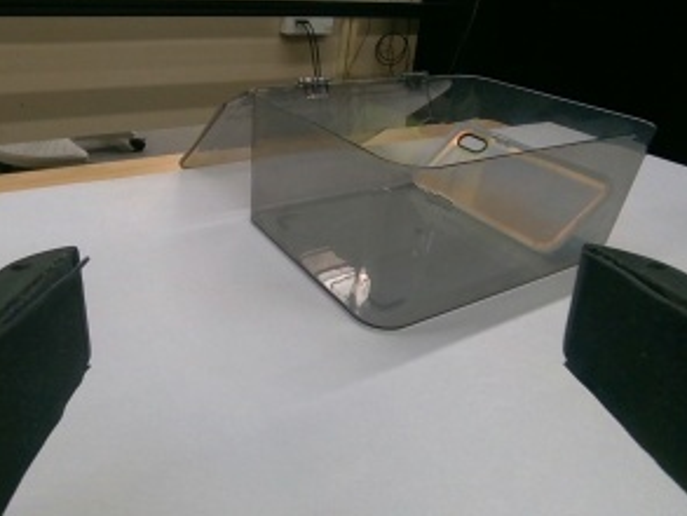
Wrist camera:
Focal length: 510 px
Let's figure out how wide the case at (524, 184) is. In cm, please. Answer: 26.1 centimeters
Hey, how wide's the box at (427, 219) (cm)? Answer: 26.0 centimeters
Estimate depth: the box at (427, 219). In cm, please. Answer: 25.2 centimeters
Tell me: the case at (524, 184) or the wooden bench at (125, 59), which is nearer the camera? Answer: the case
